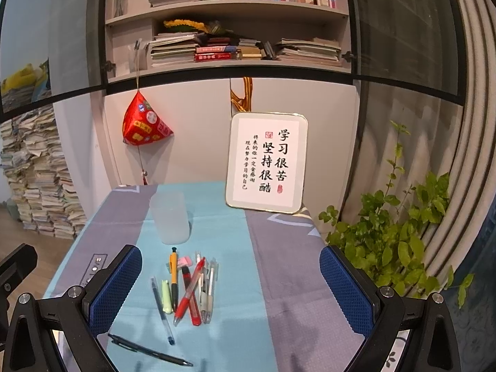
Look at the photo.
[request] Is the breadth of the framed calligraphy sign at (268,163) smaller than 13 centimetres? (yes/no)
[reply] No
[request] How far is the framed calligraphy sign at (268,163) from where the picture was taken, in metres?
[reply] 0.504 metres
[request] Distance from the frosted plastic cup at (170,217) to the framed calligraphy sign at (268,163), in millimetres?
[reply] 260 millimetres
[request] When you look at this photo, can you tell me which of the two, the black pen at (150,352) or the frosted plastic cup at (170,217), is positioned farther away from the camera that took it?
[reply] The frosted plastic cup
